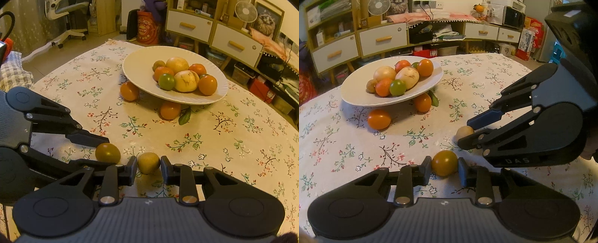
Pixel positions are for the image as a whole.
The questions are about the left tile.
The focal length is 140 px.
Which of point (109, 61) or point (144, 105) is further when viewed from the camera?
point (109, 61)

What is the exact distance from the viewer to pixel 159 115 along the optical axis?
0.736 feet

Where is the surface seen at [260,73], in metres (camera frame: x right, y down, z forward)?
(0.815, -0.389, 0.699)

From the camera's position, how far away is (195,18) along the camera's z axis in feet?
2.403

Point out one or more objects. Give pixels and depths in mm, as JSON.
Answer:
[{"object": "heaped plate", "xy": [142, 63], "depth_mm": 272}, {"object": "small tan fruit", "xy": [149, 163], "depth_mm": 131}]

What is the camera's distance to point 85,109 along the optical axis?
0.221 metres

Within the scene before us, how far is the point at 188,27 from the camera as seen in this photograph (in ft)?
2.665

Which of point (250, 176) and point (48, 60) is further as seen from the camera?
point (48, 60)

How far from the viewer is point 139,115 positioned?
0.729 feet

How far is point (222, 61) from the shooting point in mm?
889

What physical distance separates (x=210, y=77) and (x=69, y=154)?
24.8 cm

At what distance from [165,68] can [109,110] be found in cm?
12.9

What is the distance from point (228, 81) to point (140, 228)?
37.3 cm

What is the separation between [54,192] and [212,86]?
0.777 ft

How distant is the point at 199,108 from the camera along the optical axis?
0.229m

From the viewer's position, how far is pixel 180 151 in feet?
0.603

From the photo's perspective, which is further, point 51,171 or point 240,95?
point 240,95

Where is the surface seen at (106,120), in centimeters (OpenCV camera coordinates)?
(-6.5, -1.1, 21.2)
